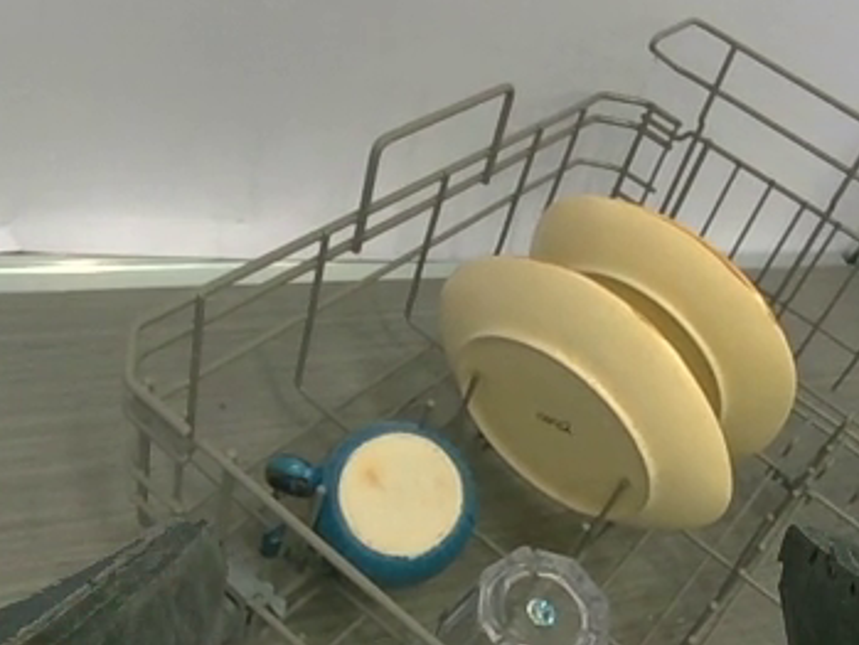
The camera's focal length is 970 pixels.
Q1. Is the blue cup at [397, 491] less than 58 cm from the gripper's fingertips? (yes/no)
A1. Yes.

